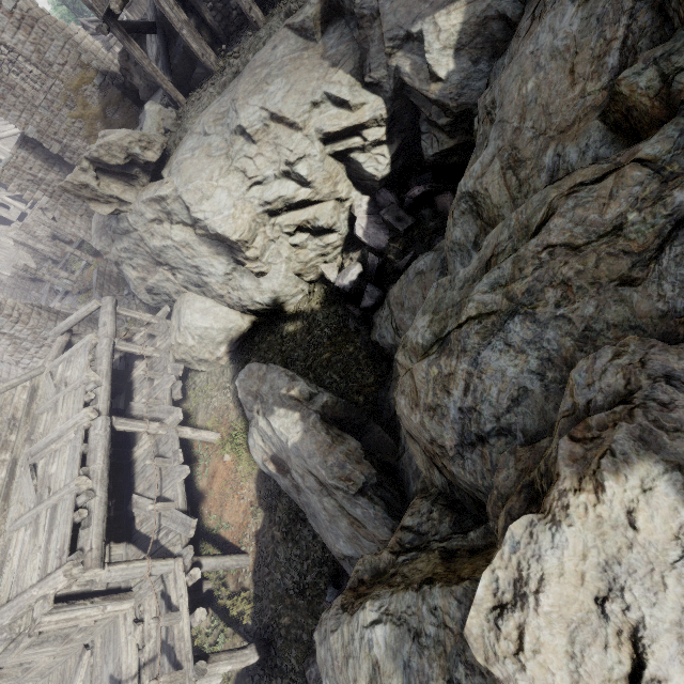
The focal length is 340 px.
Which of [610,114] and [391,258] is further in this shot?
[391,258]

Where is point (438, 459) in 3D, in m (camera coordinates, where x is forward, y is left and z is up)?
(3.73, -1.06, -1.28)

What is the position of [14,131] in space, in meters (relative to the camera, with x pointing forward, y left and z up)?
(39.78, 38.10, 24.43)

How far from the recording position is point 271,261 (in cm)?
1249

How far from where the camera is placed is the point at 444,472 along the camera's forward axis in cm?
382

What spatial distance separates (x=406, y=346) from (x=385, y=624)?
2.70 m

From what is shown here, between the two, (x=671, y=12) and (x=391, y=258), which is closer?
(x=671, y=12)

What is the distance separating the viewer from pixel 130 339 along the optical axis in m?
17.2

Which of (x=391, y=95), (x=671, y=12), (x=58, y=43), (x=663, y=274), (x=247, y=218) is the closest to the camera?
(x=663, y=274)

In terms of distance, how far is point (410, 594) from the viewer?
2676 millimetres

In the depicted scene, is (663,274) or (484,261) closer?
(663,274)

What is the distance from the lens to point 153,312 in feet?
67.7

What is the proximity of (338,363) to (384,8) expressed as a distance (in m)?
9.73

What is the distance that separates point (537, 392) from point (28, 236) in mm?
54832

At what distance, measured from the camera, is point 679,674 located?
1361 mm

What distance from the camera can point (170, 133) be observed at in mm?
13320

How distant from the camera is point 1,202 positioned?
44.0m

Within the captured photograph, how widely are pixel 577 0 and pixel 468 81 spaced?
3671 millimetres

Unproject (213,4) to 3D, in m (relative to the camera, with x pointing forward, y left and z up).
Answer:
(12.80, 4.82, 12.62)

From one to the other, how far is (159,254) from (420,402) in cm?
1383

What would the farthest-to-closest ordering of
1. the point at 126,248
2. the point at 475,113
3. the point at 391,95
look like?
1. the point at 126,248
2. the point at 391,95
3. the point at 475,113

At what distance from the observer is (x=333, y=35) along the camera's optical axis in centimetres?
1012

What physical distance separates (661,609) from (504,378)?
1.77 m
